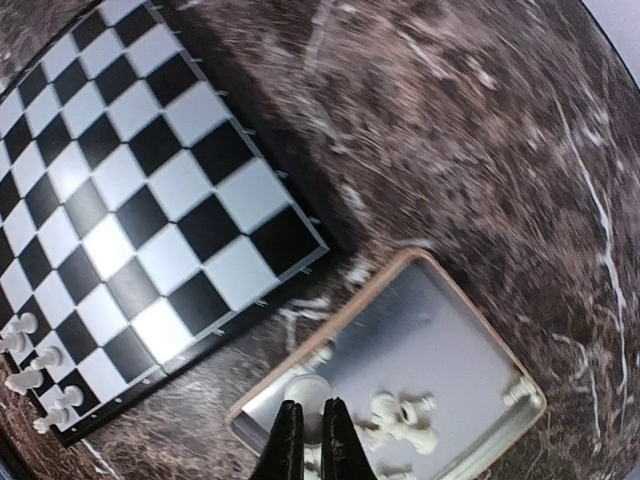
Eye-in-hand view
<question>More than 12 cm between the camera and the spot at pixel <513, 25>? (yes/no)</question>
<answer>yes</answer>
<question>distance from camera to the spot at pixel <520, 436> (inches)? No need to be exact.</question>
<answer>It's about 8 in away.</answer>
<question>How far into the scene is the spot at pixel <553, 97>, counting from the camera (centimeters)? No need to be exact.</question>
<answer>Around 20 cm.</answer>
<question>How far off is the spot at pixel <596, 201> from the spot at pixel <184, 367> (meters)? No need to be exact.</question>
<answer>Somewhere around 0.32 m.</answer>
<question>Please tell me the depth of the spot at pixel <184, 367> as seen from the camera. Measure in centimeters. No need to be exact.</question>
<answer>It's 19 cm away.</answer>
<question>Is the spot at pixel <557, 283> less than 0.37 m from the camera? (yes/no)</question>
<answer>yes</answer>
